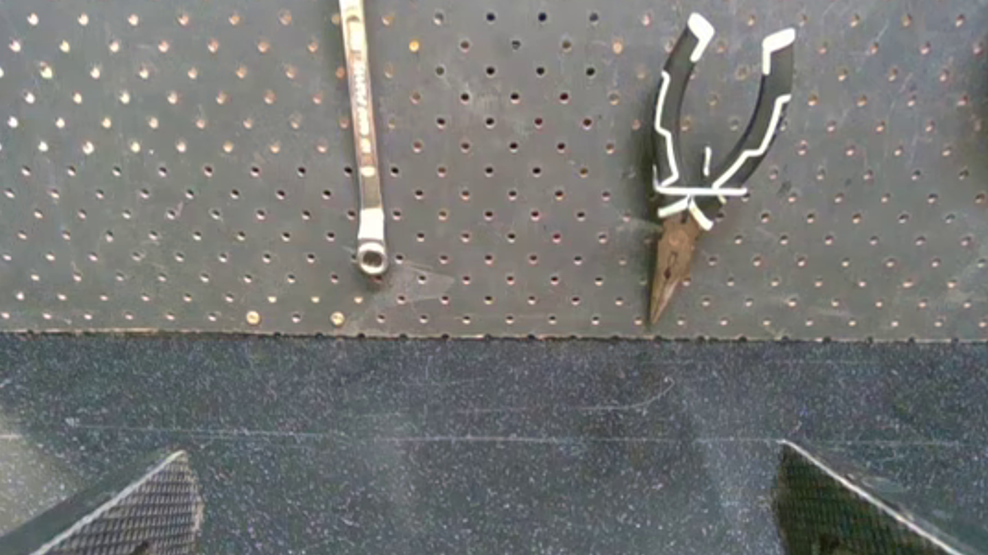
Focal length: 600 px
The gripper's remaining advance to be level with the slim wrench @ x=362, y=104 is 23.5 centimeters.
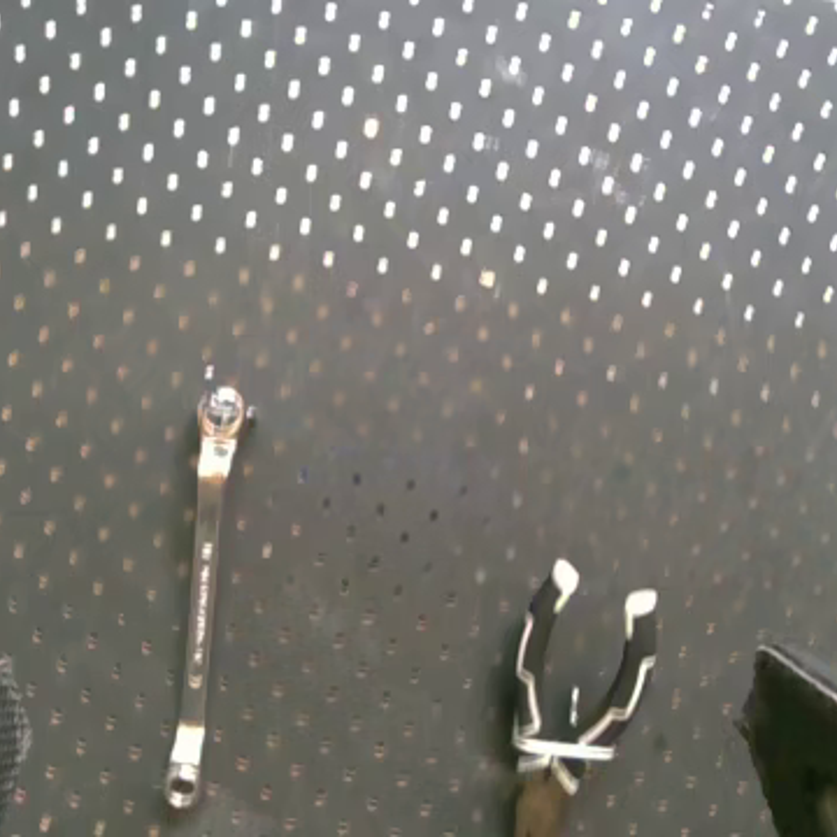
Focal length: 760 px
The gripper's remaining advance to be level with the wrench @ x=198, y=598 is 19.8 centimeters.
